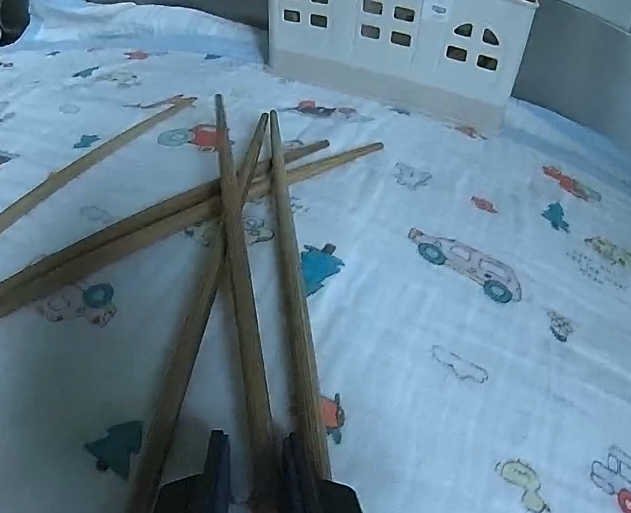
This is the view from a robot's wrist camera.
**does the white holder @ (401, 10) sit further than 20 inches away from the lens**
No

**does the surface at (263, 322) sit further than 2 inches away from the lens**
Yes

**does the surface at (95, 243) sit further than 4 inches away from the lens**
Yes

**does the surface at (316, 249) sit further than 3.6 inches away from the lens**
Yes

**does the surface at (16, 384) sit further than 3 inches away from the lens**
Yes

**does the surface at (118, 37) sit further than 10 inches away from the lens**
Yes

